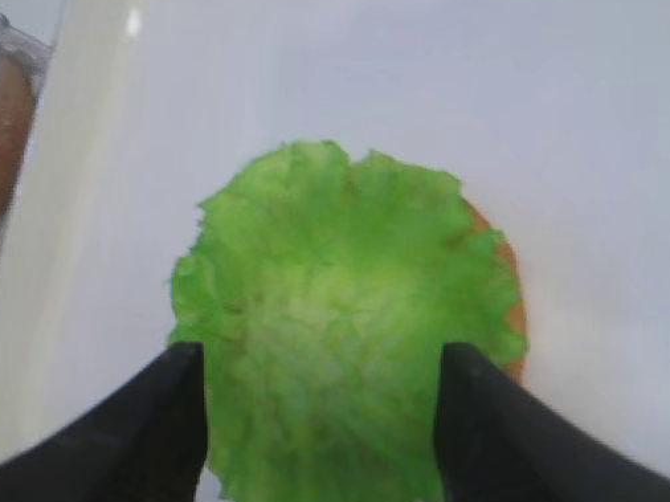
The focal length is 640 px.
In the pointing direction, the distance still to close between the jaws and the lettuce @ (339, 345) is 0.03 m.
